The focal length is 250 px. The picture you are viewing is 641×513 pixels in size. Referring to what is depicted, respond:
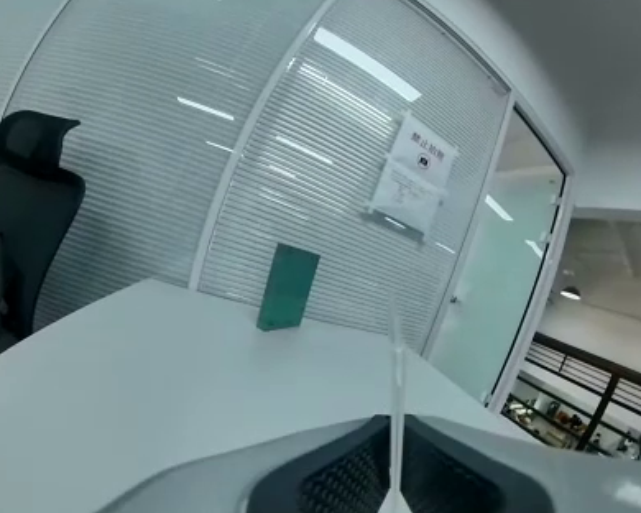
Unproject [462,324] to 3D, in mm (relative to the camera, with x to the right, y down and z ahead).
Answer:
(923, 445, 1405)

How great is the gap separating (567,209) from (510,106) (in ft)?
3.319

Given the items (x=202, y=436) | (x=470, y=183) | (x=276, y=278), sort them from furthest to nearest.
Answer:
(x=470, y=183), (x=276, y=278), (x=202, y=436)

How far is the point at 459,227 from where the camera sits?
1139 millimetres

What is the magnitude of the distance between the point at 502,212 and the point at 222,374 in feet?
5.680

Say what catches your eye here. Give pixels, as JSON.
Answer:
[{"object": "card", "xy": [396, 420]}]

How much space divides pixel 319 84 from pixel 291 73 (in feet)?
0.387

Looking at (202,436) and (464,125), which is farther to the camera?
(464,125)

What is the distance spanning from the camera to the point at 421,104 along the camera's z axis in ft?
3.416

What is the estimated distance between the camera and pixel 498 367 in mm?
1442

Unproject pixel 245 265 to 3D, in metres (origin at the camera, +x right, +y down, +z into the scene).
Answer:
(-0.274, 0.030, 0.941)

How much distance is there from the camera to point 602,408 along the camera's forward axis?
28.19 inches

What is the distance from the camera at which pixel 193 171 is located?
88.0 cm

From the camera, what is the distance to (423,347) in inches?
45.27

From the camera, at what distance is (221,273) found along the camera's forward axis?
36.26 inches

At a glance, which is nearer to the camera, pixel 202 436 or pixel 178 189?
pixel 202 436

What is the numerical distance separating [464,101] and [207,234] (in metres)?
1.364

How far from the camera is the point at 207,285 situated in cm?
91.3
